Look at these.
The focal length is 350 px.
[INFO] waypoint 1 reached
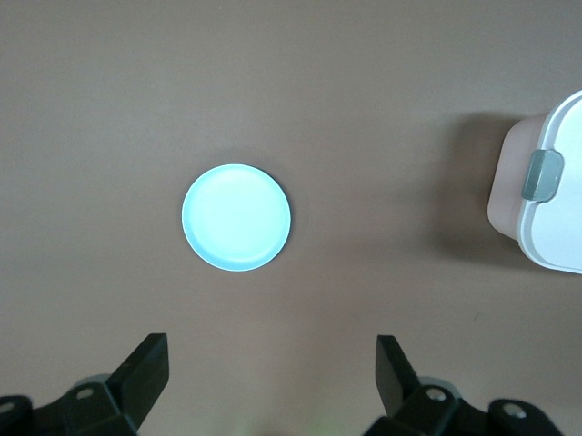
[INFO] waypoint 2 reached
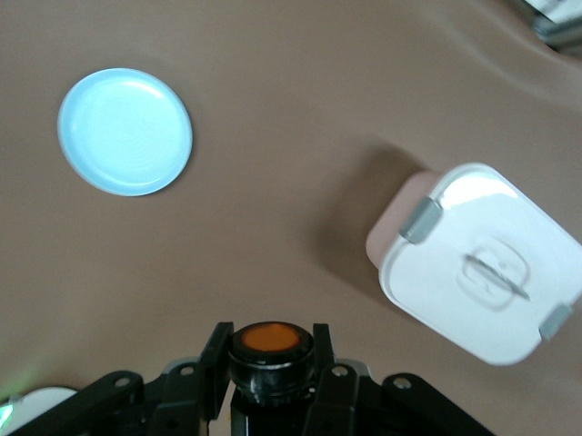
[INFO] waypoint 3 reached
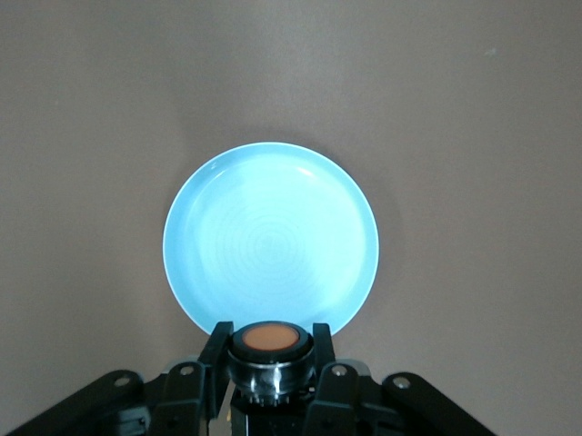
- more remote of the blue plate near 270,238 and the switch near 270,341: The blue plate
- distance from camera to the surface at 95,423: 3.7 inches
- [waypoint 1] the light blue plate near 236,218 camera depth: 24.3 inches
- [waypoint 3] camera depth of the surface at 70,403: 3.9 inches
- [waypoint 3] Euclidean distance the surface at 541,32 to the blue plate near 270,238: 11.8 inches
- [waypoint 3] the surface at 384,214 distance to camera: 12.7 inches
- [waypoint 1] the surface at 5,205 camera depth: 24.6 inches
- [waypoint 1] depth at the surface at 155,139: 23.6 inches
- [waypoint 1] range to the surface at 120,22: 22.2 inches
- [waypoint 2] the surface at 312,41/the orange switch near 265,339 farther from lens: The surface at 312,41
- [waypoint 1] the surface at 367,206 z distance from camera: 24.1 inches
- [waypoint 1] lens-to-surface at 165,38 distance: 22.4 inches
